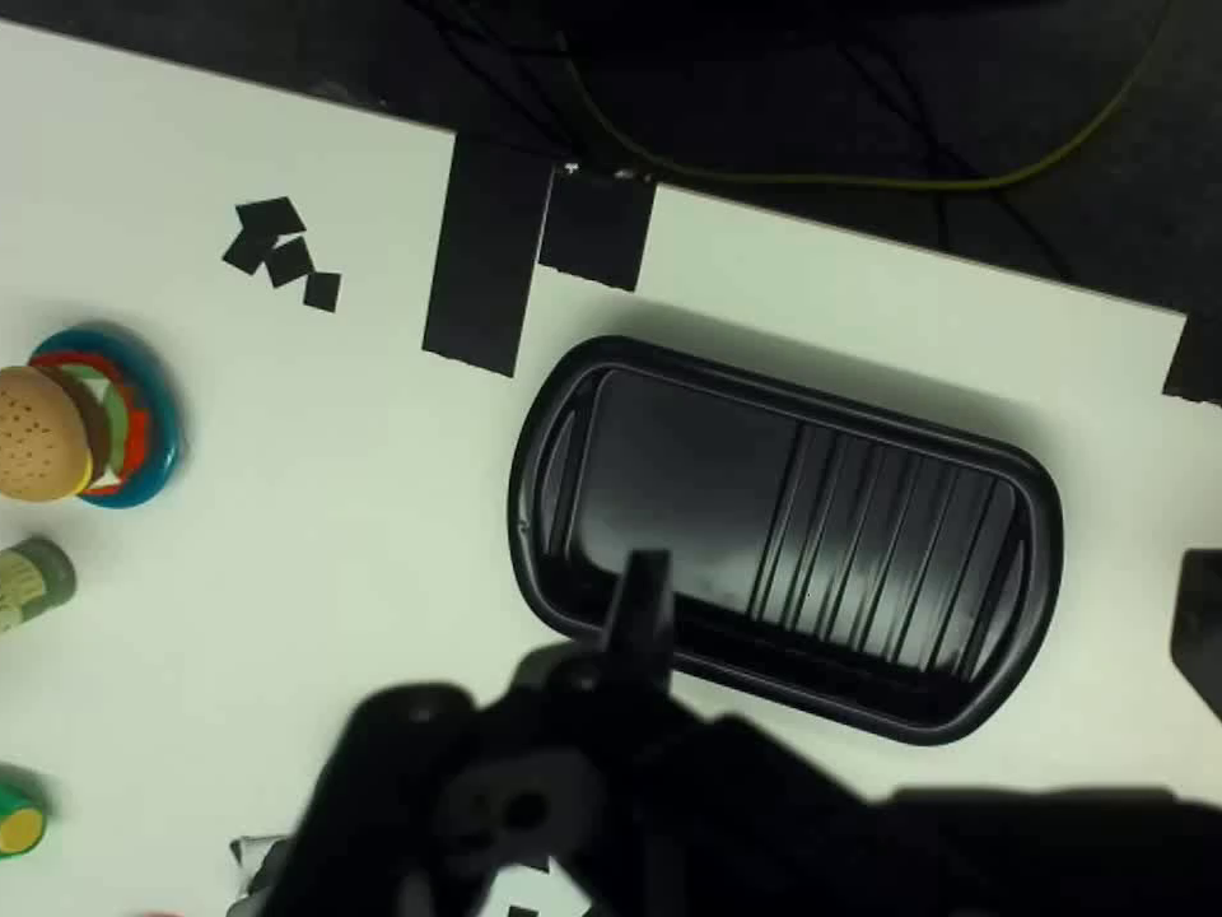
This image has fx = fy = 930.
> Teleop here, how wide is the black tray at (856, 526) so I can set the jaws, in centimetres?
15cm
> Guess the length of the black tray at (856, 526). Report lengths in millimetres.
255mm
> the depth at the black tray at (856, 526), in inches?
18in
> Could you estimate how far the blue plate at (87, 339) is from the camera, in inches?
19in
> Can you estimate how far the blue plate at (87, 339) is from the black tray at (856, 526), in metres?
0.41m
